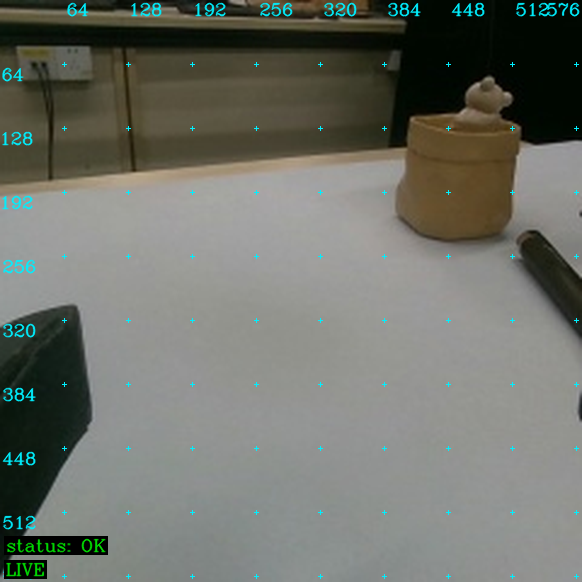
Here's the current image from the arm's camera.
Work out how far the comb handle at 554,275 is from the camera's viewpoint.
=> ~12.0 inches.
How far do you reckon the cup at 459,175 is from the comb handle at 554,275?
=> ~3.6 inches.
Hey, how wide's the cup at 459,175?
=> ~2.9 inches.
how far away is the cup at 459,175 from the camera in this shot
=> ~13.9 inches.
